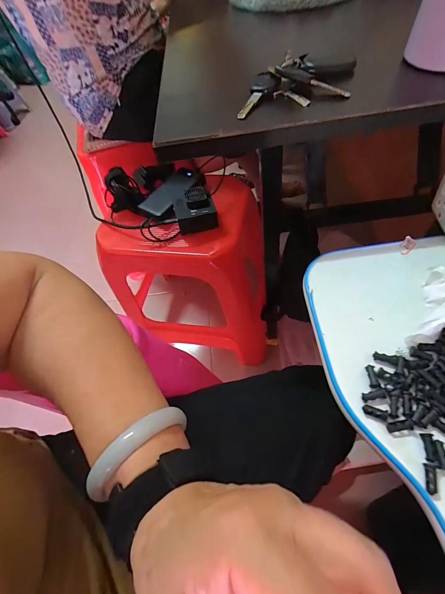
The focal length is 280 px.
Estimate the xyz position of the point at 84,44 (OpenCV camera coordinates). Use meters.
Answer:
(-0.298, -0.554, 0.624)

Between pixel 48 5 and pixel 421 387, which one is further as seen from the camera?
pixel 48 5

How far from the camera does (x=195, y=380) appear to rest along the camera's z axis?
41.2cm

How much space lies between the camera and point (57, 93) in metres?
0.729

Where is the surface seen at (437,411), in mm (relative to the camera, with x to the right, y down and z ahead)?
(151, 80, 188)

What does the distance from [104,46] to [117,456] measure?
2.737ft

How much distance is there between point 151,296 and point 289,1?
89.2 cm

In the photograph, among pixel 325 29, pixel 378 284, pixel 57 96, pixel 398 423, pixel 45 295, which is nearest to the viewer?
pixel 398 423

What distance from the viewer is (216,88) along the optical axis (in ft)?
2.026

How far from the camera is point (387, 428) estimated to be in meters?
0.192

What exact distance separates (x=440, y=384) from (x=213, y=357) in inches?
27.73

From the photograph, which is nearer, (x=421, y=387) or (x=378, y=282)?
(x=421, y=387)

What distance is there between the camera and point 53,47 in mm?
640

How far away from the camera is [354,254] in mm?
274

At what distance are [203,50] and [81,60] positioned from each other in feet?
1.080

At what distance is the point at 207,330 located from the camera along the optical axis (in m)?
0.777

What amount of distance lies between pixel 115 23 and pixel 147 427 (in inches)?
34.80

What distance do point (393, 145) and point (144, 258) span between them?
19.46 inches

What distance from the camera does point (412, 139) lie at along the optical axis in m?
0.420

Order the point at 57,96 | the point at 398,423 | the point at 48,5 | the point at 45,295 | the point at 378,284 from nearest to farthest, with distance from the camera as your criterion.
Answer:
the point at 398,423
the point at 45,295
the point at 378,284
the point at 48,5
the point at 57,96

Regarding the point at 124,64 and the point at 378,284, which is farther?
the point at 124,64

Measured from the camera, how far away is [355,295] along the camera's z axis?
27.2 centimetres

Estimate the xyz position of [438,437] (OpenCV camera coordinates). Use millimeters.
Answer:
(145, 94, 181)
